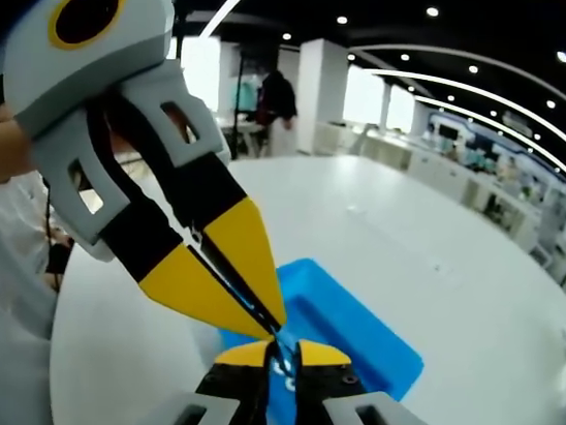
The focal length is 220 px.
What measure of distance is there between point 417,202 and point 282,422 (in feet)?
2.263

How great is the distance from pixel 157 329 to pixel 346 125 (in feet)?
11.259

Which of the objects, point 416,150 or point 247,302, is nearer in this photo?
point 247,302

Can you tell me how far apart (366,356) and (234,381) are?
0.174m

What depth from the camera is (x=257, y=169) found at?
699mm

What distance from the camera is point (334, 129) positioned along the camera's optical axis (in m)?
3.098

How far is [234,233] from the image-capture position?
0.072 m

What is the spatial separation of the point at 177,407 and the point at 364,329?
0.607 feet

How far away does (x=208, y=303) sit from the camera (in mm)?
65

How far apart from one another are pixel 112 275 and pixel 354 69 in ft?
16.474

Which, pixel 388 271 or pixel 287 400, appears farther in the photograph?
pixel 388 271

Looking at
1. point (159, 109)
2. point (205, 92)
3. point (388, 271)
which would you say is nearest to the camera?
point (159, 109)

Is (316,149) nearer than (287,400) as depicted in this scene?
No

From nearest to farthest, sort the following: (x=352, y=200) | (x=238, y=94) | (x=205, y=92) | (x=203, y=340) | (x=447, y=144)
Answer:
(x=203, y=340)
(x=352, y=200)
(x=238, y=94)
(x=205, y=92)
(x=447, y=144)

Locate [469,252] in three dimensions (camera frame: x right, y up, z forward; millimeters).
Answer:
(451, -83, 378)

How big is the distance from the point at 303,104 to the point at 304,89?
11.49 inches

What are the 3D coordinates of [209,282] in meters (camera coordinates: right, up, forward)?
(-0.024, -0.023, 0.066)

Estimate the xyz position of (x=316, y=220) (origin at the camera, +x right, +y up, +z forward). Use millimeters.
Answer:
(66, -16, 429)

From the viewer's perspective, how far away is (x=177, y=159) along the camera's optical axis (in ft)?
0.229

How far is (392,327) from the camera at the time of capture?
216mm

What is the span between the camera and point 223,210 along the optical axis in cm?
7.2

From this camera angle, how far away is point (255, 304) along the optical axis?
0.076 metres

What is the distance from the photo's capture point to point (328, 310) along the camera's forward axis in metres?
0.216
